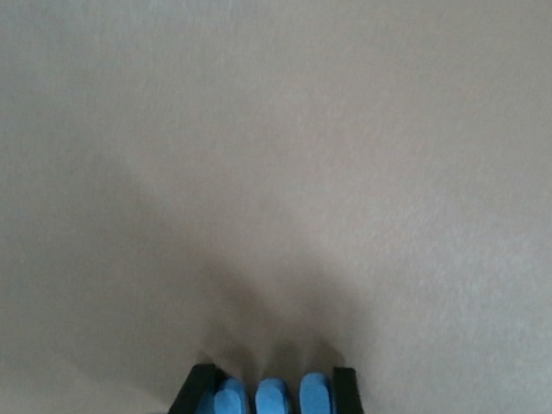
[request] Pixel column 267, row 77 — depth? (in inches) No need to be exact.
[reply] 6 in.
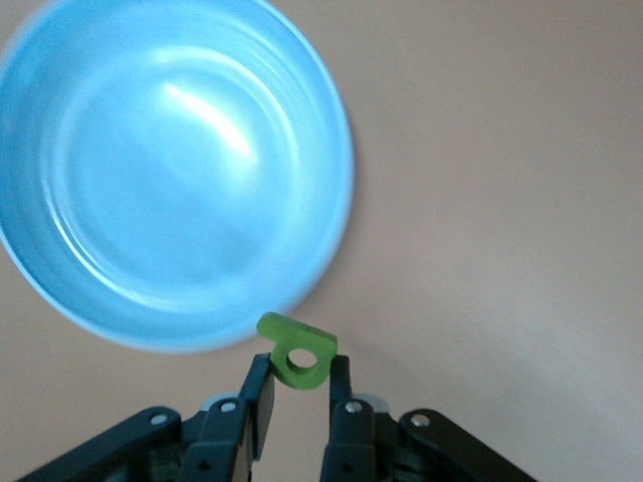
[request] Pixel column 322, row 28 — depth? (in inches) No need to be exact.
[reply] 9 in.
